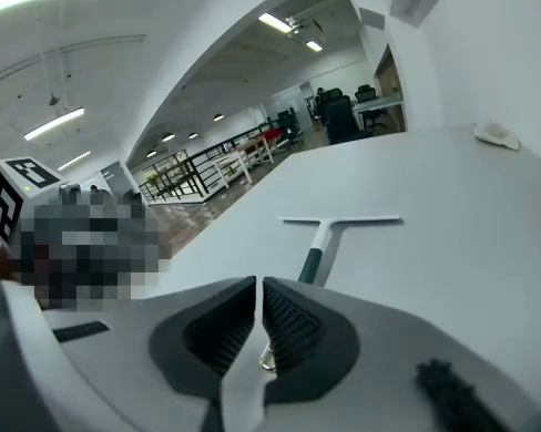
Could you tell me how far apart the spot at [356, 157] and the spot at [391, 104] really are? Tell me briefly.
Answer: Estimated: 2109 millimeters.
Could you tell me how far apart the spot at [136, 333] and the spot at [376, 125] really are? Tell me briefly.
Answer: Estimated: 4539 millimeters.
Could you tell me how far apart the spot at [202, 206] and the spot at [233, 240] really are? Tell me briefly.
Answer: Estimated: 3126 millimeters.
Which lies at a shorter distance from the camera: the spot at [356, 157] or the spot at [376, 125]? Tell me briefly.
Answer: That would be the spot at [356, 157].
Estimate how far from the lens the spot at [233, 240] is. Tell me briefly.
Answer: About 412 millimeters from the camera.
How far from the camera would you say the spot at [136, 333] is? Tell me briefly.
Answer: Looks like 48 millimeters.
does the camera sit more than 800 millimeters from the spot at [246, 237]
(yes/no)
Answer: No.
